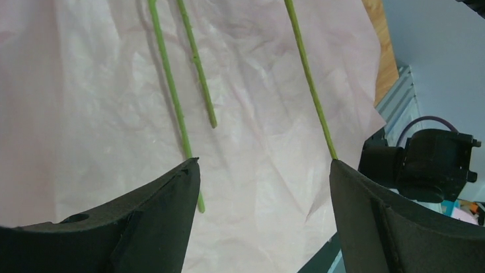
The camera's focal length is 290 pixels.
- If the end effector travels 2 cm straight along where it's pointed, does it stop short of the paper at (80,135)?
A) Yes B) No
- A)
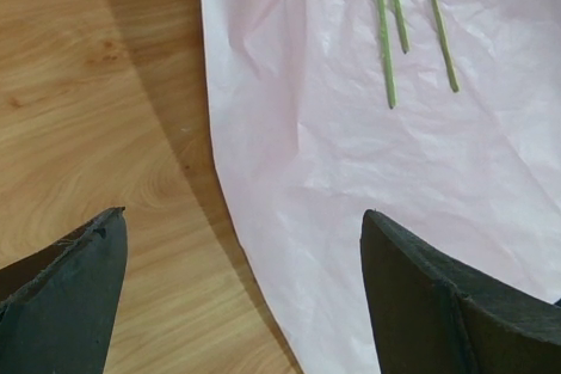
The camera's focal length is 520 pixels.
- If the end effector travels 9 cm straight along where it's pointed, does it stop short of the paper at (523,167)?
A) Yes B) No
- A)
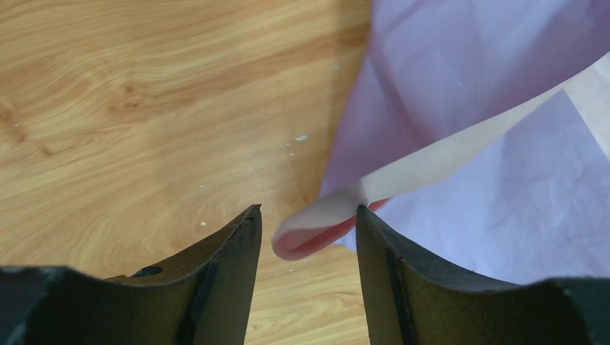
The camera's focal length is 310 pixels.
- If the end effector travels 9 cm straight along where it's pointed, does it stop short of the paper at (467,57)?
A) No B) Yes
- B)
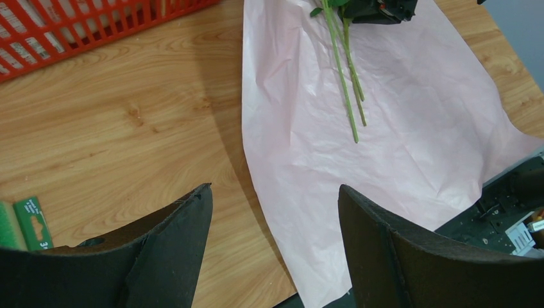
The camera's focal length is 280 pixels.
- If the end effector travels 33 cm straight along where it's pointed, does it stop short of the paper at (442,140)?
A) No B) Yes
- A)
